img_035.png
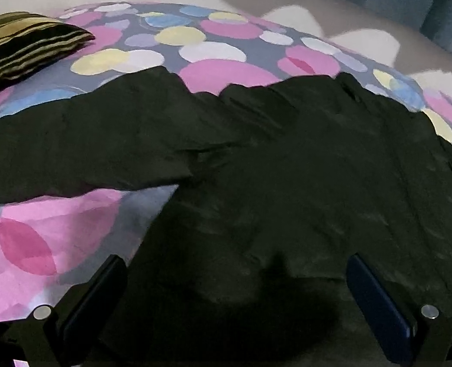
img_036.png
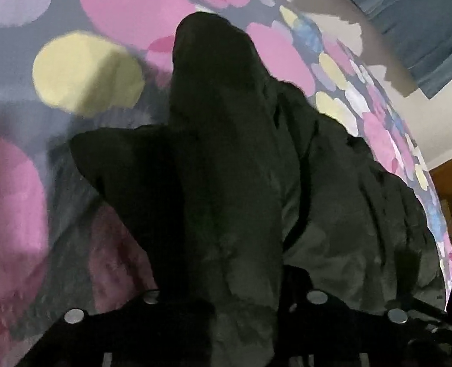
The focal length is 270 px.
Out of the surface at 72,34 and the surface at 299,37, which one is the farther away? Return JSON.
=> {"result": "surface at 299,37"}
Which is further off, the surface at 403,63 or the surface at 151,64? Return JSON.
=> {"result": "surface at 403,63"}
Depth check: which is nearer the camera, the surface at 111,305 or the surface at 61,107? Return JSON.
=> {"result": "surface at 111,305"}
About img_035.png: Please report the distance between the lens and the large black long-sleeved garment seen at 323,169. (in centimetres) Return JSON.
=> {"result_cm": 25.5}
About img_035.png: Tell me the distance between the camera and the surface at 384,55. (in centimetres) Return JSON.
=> {"result_cm": 69.5}
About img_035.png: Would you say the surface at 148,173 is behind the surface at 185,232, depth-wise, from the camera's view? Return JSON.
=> {"result": true}
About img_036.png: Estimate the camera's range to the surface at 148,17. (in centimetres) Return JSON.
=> {"result_cm": 24.1}
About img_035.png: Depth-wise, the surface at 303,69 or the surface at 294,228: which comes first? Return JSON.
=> {"result": "surface at 294,228"}
